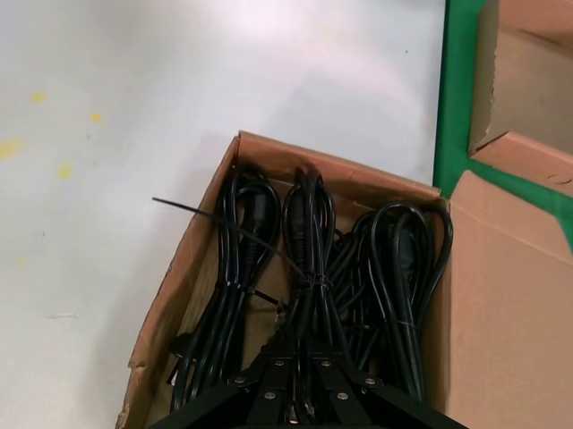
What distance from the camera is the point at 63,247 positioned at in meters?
0.28

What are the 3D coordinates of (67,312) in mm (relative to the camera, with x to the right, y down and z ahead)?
(-167, 73, 264)

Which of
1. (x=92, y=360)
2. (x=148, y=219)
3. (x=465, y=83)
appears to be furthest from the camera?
(x=465, y=83)

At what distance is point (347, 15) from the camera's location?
0.44 m

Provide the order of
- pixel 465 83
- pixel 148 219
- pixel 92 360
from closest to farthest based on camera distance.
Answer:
pixel 92 360 < pixel 148 219 < pixel 465 83

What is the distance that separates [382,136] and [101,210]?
0.951 feet

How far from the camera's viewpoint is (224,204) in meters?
0.28

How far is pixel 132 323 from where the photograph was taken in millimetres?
270

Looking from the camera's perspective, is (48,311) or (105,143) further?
(105,143)

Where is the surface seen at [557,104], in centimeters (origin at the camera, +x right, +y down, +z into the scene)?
(33.9, -14.1, 43.6)

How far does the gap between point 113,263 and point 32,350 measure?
80 millimetres

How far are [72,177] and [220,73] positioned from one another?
0.584 feet

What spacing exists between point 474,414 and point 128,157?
1.119 feet

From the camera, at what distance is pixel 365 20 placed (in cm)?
44.5

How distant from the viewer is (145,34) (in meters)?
0.36

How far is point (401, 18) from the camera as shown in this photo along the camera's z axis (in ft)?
1.51

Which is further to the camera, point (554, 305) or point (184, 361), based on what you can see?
point (554, 305)

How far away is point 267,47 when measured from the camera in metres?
0.39

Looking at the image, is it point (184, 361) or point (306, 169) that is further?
point (306, 169)

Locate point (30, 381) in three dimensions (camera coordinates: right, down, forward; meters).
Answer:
(-0.181, 0.117, 0.244)

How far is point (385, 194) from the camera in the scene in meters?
0.30

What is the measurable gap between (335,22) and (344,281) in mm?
330

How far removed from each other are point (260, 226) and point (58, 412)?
19.1cm
